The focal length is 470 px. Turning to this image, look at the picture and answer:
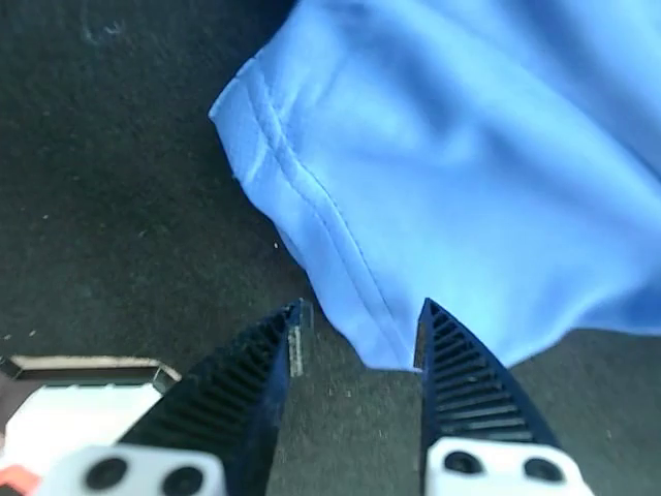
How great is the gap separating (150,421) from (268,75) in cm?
9.2

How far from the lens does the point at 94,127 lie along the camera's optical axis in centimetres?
14.2

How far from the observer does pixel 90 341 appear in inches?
7.15

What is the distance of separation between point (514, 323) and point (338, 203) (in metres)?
0.07

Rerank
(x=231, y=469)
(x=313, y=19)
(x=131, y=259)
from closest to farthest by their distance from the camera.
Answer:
(x=231, y=469), (x=313, y=19), (x=131, y=259)

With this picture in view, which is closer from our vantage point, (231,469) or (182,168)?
(231,469)

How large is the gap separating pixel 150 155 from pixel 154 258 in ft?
0.12

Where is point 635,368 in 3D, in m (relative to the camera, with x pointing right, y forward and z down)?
(0.116, 0.176, 0.048)

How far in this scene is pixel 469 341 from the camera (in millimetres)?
107

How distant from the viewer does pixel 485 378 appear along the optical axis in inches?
3.77

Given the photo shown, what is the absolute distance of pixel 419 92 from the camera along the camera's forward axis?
0.429 feet

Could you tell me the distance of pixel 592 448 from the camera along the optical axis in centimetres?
19.8

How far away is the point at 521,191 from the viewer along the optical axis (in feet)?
0.47

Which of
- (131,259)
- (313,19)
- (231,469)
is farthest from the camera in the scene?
(131,259)

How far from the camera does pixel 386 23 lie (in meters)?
0.12

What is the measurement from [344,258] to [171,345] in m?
0.08

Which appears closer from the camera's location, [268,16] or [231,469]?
[231,469]

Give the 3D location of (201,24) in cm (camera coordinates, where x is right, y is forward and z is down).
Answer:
(-3.3, 12.7, -5.8)

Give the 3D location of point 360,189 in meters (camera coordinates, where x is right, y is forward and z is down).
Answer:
(0.011, 0.147, -0.016)

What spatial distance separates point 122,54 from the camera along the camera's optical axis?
0.432ft

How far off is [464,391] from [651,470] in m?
0.17

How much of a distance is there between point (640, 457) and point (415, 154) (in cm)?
17.1

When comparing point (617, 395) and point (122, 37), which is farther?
point (617, 395)
